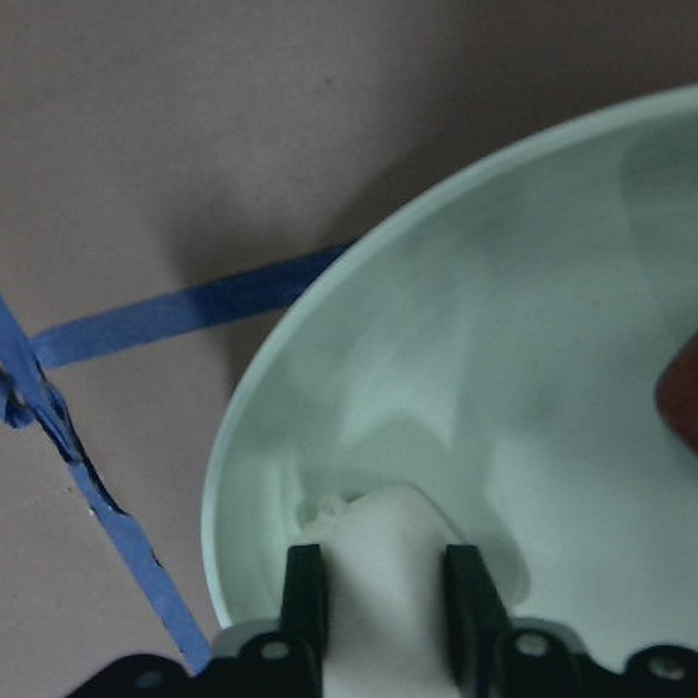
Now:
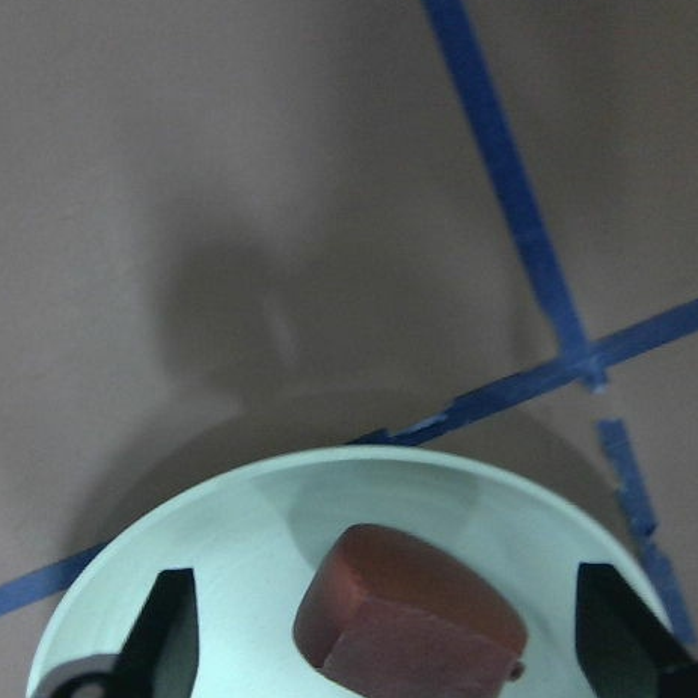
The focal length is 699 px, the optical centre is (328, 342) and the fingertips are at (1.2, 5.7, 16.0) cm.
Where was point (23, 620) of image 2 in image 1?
[203, 348]
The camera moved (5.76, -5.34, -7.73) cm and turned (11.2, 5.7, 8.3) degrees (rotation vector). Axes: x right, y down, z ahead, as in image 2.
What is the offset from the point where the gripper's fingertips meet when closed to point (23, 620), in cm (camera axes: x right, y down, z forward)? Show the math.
Match in image 1: (203, 348)
Lens distortion: small
With the camera's turn undone = (203, 348) rotated by (-11.2, -5.7, -8.3) degrees = (138, 512)
Disparity in x = 138 − 23 = 115 px
Pixels from centre = 138 − 328 = -190 px
Depth = (focal length × move right − pixels from centre × move ahead) ÷ disparity = (699 × 5.76 − (-190) × (-7.73)) ÷ 115 = (4026.24 − 1468.7) ÷ 115 = 2557.54 ÷ 115 = 22.2 cm
Right of the camera = (x − centre x) × depth ÷ focal length = (23 − 328) × 22.2 ÷ 699 = -9.7 cm
Down from the camera = (y − centre y) × depth ÷ focal length = (620 − 342) × 22.2 ÷ 699 = 8.8 cm
From the fingertips = (right, down, depth) − fingertips = (-9.7, 8.8, 22.2) − (1.2, 5.7, 16.0) = (-10.9, 3.1, 6.2) cm
If I closed now, would that point be between the fingertips? no
